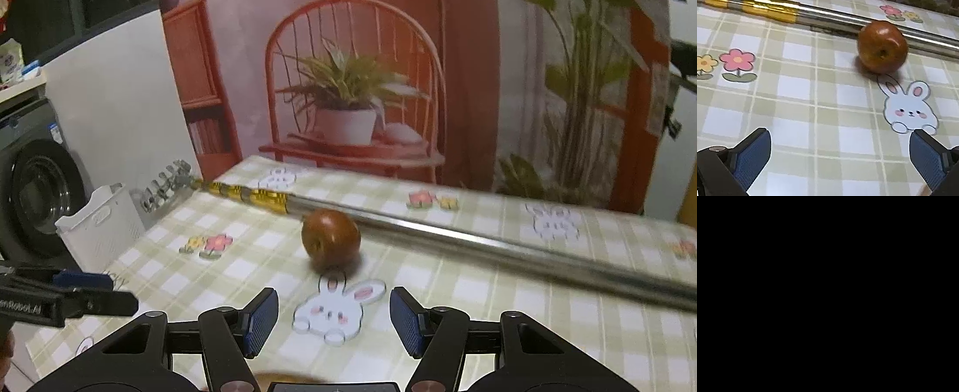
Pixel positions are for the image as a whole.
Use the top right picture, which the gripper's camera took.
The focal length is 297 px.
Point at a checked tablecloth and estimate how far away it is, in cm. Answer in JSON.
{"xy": [804, 105], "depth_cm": 32.3}
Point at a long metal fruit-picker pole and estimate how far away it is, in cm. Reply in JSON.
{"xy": [828, 17], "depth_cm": 43.8}
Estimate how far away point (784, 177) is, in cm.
25.0
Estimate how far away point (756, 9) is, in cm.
42.5
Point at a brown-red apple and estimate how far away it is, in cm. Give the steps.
Location: (883, 47)
Endpoints: (881, 21), (884, 74)
Size in the image = sqrt((884 - 881)^2 + (74 - 21)^2) = 53 px
Physical size: about 7.0 cm
Distance from the camera = focal length * physical size / size in the image = 297 * 7.0 / 53 = 39.2 cm
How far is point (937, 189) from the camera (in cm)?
7.2
